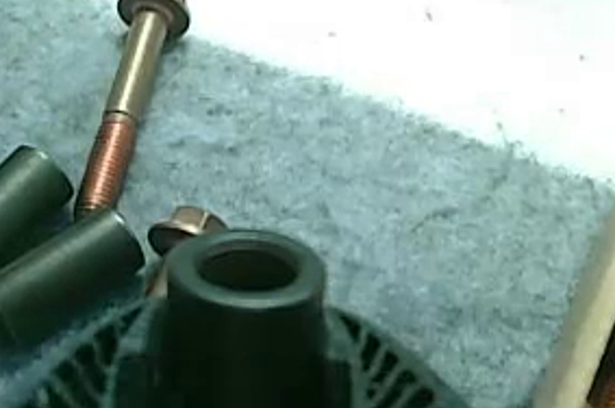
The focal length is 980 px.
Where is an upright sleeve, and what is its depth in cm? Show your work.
Location: (242, 404)
Edge pixels: (153, 390), (324, 390)
Apparent size = 324 - 153 = 171 px
Actual size ≈ 2.1 cm
Depth = focal length * actual size / apparent size = 980 * 2.1 / 171 = 12.0 cm
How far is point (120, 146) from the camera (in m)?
0.25
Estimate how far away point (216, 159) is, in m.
0.26
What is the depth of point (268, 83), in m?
0.27
